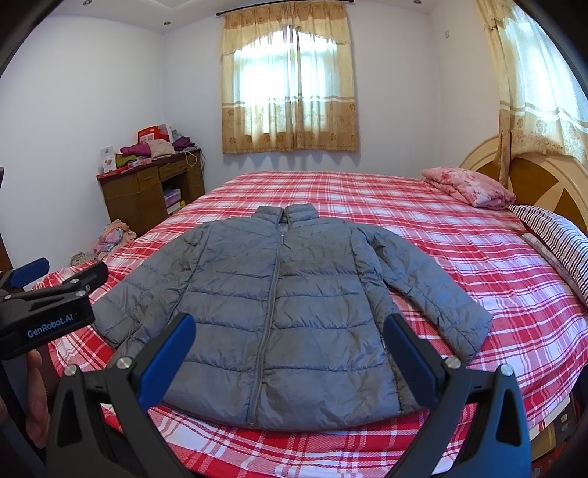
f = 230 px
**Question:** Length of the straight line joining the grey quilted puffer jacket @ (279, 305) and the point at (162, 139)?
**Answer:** Approximately 249.3 centimetres.

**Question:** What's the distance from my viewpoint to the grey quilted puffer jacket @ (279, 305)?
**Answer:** It's about 37.8 centimetres away.

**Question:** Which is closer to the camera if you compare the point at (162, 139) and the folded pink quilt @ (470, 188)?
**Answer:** The folded pink quilt @ (470, 188) sits closer.

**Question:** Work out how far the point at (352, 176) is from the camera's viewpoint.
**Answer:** The point at (352, 176) sits about 143.4 centimetres away.

